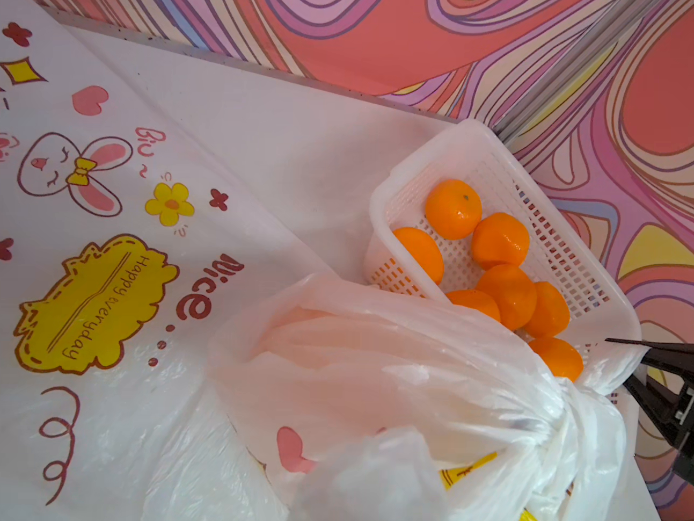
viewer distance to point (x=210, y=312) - 312 mm
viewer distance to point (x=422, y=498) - 73 mm
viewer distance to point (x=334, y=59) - 518 mm
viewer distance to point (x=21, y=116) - 318 mm
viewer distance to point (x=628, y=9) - 513 mm
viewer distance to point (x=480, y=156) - 465 mm
